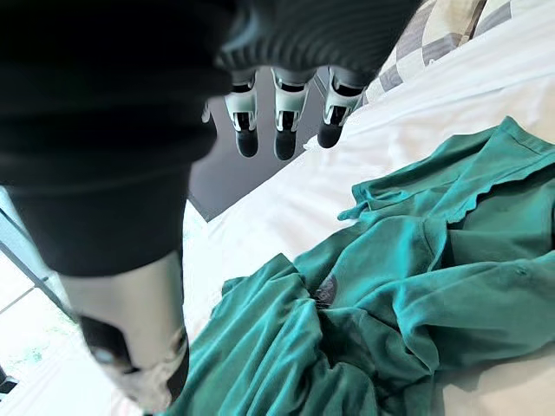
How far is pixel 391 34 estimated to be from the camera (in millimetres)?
67

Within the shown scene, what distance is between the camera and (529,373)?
11.9 cm

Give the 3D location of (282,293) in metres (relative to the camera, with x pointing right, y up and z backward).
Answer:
(0.010, -0.064, -0.223)

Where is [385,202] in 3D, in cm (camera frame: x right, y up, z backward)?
(13.1, 1.8, -29.9)

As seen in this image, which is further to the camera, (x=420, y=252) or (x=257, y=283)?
(x=257, y=283)

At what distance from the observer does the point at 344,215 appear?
34.7 centimetres

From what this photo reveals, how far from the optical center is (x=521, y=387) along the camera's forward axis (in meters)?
0.12

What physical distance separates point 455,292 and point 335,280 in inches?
3.60

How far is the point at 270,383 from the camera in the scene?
0.15 m

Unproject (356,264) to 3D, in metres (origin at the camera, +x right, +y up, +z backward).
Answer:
(0.068, -0.037, -0.206)

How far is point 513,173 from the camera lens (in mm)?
201

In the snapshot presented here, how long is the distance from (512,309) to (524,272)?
0.75 inches

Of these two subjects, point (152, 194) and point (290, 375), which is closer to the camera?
point (152, 194)

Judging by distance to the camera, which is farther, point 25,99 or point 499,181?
point 499,181

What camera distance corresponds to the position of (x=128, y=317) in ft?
0.24

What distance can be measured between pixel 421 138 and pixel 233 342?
398 mm

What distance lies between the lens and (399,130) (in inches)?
18.93

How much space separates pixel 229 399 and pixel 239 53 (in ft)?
0.67

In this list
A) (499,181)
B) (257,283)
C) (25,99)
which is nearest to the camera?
(25,99)

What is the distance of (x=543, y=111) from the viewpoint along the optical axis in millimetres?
277

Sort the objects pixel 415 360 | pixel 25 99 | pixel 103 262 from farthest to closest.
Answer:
pixel 415 360, pixel 103 262, pixel 25 99

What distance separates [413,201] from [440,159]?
0.274ft

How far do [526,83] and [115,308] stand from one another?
0.52 metres
